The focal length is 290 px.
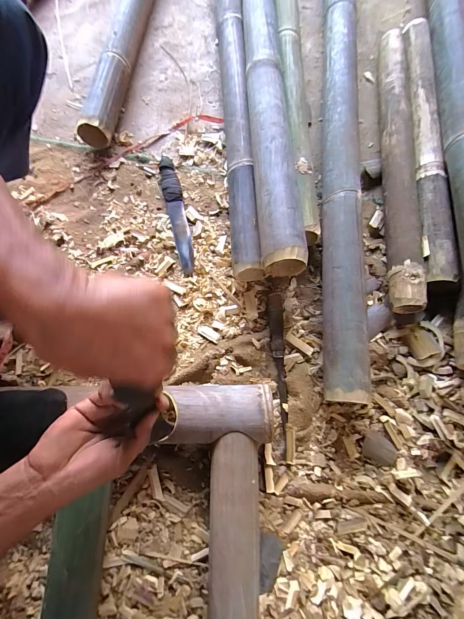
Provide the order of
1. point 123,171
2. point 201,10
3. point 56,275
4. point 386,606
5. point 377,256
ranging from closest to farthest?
point 56,275
point 386,606
point 377,256
point 123,171
point 201,10

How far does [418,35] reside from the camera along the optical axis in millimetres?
636

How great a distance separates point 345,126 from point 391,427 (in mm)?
535

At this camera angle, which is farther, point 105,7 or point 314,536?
point 105,7

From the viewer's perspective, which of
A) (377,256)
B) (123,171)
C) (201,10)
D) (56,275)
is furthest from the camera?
(201,10)

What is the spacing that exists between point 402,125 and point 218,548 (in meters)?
0.75

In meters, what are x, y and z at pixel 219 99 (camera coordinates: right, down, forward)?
(-0.028, -0.478, 0.668)

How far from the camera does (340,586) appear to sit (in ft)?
1.31

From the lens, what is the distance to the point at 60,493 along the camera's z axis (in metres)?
0.28

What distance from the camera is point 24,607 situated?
1.334 ft

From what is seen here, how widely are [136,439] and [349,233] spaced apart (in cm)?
43.3

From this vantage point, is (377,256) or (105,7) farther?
(105,7)

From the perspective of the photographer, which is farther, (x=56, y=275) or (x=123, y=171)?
(x=123, y=171)

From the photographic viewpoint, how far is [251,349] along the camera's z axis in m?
0.50

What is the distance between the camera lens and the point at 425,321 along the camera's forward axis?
0.50 metres

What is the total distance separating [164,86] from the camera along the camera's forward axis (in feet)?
2.23

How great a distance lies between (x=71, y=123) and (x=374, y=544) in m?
0.97

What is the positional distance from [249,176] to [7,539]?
0.57m

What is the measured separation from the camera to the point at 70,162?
0.62 m

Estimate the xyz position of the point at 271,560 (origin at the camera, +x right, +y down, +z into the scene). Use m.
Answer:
(0.055, 0.353, 0.414)

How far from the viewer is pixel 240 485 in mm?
391

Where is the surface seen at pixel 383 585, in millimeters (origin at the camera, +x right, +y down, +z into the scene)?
(207, 376, 400)

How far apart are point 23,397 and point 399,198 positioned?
663 mm
